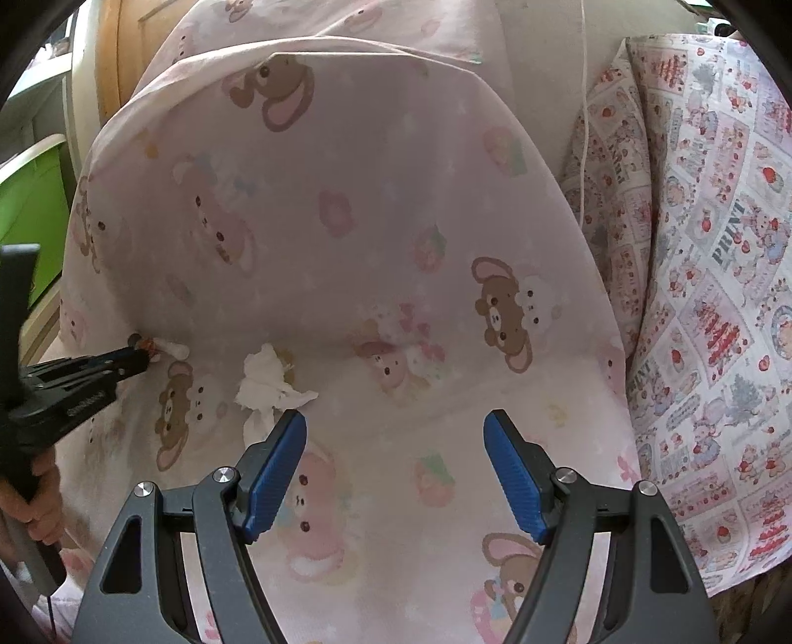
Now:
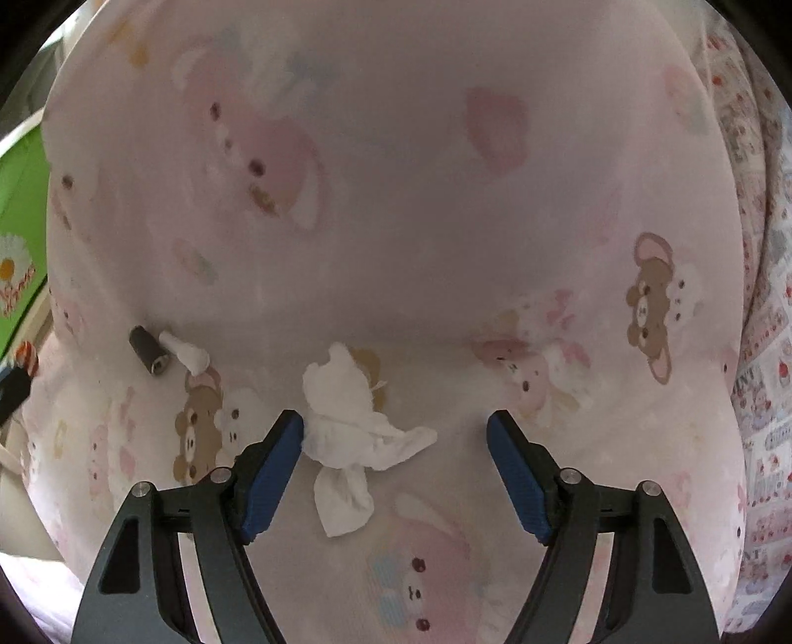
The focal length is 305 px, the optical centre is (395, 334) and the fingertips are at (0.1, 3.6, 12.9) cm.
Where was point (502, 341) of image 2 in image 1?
[374, 343]
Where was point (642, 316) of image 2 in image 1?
[496, 322]
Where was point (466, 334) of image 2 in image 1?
[344, 337]
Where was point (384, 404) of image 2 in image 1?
[292, 380]
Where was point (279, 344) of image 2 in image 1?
[231, 344]
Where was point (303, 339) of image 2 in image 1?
[245, 340]
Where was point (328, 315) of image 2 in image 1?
[260, 325]
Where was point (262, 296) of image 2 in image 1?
[222, 314]
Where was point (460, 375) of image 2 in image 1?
[341, 363]
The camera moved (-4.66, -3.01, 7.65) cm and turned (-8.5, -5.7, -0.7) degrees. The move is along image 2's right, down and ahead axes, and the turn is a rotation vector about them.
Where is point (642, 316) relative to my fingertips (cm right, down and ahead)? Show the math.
Match in image 1: (496, 322)
Lens distortion: too large to triangulate
Depth ≈ 13.6 cm
Right of the camera ≈ 14.6 cm
Down from the camera ≈ -1.0 cm
From the fingertips = (right, down, depth) − fingertips = (14.6, -1.0, 13.6) − (0.1, 3.6, 12.9) = (14.5, -4.6, 0.7) cm
Is that point where the fingertips would close? no
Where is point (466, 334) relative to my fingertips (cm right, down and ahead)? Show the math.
Match in image 1: (344, 337)
Lens distortion: small
With the camera's turn undone = (344, 337) rotated by (8.5, 5.7, 0.7) degrees = (375, 291)
Shift in x = 375 − 466 = -91 px
Pixels from centre = 375 − 395 = -20 px
Depth = (focal length × move right − pixels from centre × move ahead) / shift = (305 × (-4.66) − (-20) × 7.65) / (-91) = (-1421.3 − (-153)) / (-91) = -1268.3 / (-91) = 13.9 cm
Right of the camera = (x − centre x) × depth / focal length = (466 − 395) × 13.9 / 305 = 3.2 cm
Down from the camera = (y − centre y) × depth / focal length = (334 − 334) × 13.9 / 305 = 0.0 cm
From the fingertips = (right, down, depth) − fingertips = (3.2, 0.0, 13.9) − (0.1, 3.6, 12.9) = (3.1, -3.6, 1.0) cm
Is that point where the fingertips would close? no
